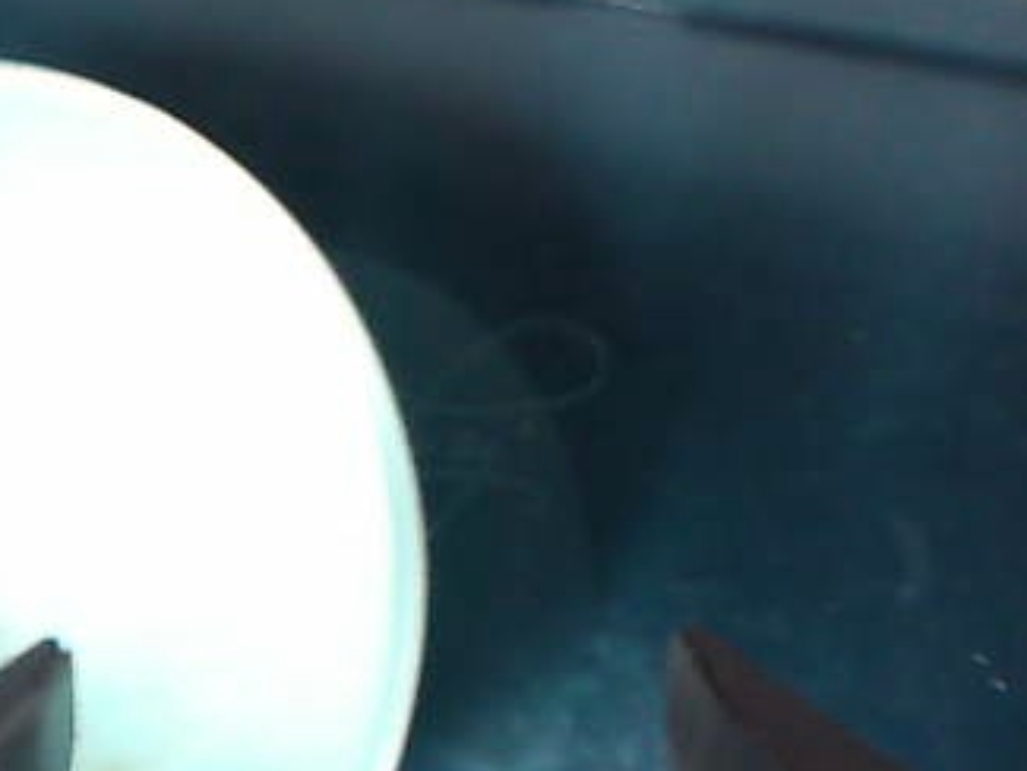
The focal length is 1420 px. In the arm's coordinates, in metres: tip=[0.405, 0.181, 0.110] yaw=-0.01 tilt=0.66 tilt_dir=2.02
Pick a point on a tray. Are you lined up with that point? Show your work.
Tray: pixel (848, 377)
Going straight down, the gripper lands at: (546, 671)
Gap right in the picture ≈ 0.041 m
Gap up in the picture ≈ 0.038 m
Picture right, in the arm's axes = (cos(yaw), sin(yaw)) = (cos(-0.01), sin(-0.01)) = (1.000, -0.010)
Picture up, in the arm's axes = (-sin(yaw), cos(yaw)) = (0.010, 1.000)
Move = gap right × picture right + gap up × picture up = 0.041 × (1.000, -0.010) + 0.038 × (0.010, 1.000) = (0.041, 0.038) m
Target = tip + move = (0.405, 0.181) + (0.041, 0.038) = (0.446, 0.219) m
Length of the move = √(0.041² + 0.038²) = 0.056 m
Lined up (within 0.02 m)? 0.056 ≥ 0.02, so no
